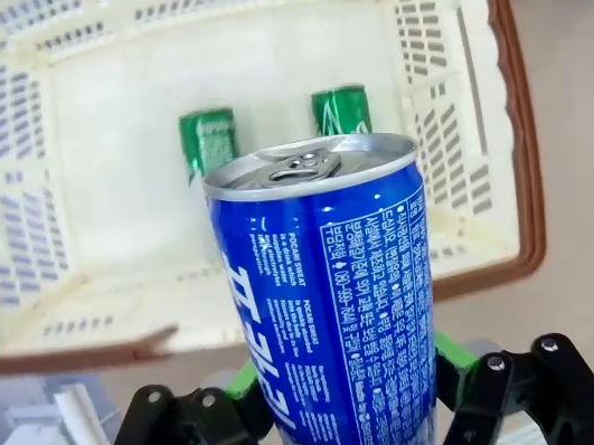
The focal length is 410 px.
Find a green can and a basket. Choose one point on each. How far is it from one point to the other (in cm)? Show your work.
Green can: pixel (341, 112), depth ≈ 31.4 cm
Basket: pixel (103, 38), depth ≈ 33.2 cm
Difference in the image plane ≈ 24.9 cm
Depth difference = 33.2 - 31.4 = 1.8 cm
Distance = √(difference in the image plane² + depth difference²) = √(24.9² + 1.8²) = 25.0 cm
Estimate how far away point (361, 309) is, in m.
0.088
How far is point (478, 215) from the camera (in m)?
0.284
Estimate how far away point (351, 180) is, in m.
0.081
